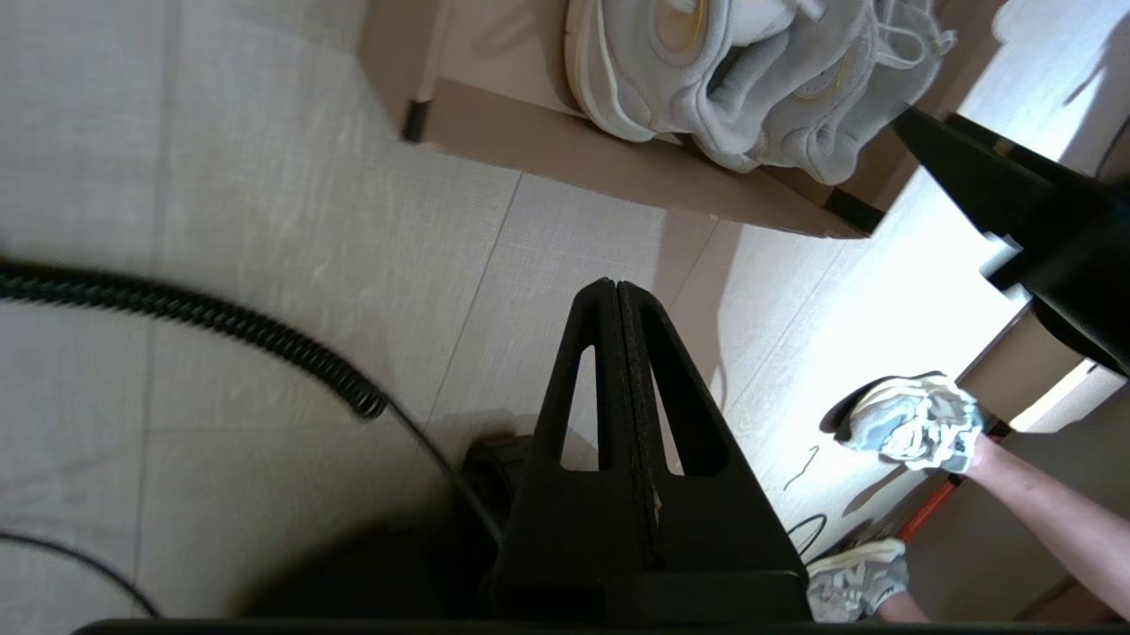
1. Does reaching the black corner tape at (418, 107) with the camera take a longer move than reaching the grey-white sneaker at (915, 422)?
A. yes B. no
B
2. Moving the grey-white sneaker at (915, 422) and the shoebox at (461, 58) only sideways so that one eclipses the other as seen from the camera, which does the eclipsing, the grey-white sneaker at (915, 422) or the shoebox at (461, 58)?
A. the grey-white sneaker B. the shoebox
B
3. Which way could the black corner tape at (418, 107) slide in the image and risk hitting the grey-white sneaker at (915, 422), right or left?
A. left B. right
B
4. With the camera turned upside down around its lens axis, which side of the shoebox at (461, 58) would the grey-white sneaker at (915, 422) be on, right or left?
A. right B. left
B
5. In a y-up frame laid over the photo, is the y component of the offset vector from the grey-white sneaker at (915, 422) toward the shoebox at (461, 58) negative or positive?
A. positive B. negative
A
